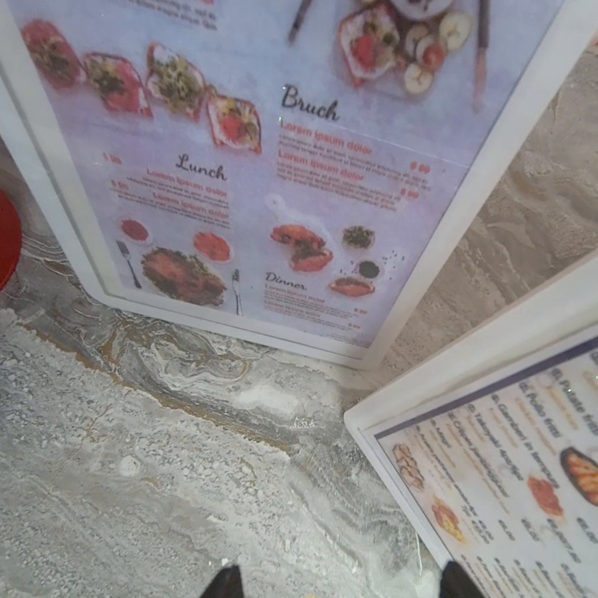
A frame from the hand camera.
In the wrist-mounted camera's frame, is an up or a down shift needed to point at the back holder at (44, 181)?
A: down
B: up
B
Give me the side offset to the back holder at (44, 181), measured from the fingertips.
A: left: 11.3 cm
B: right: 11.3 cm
A
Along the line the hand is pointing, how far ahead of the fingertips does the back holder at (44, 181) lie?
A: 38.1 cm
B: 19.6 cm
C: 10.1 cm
C
